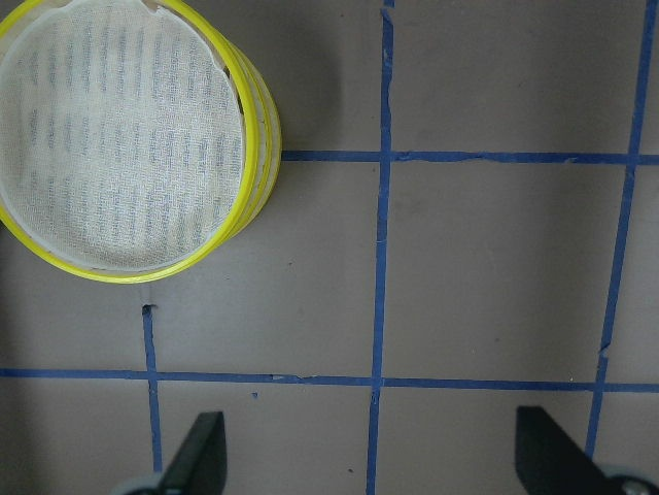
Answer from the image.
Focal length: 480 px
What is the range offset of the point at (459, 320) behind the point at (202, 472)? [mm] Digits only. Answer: 377
